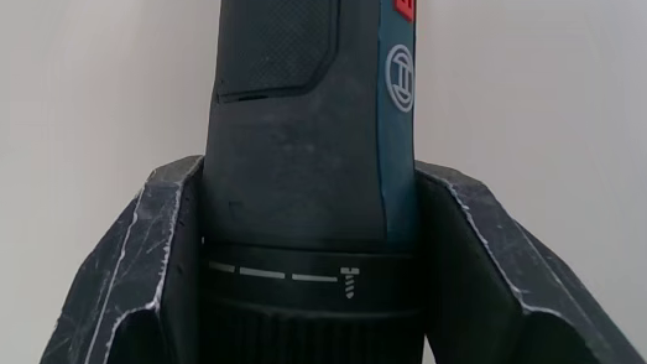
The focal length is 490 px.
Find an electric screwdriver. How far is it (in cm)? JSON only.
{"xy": [311, 302], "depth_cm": 7.0}
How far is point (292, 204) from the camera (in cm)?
7.4
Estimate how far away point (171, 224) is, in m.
0.067
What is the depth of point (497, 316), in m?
0.061
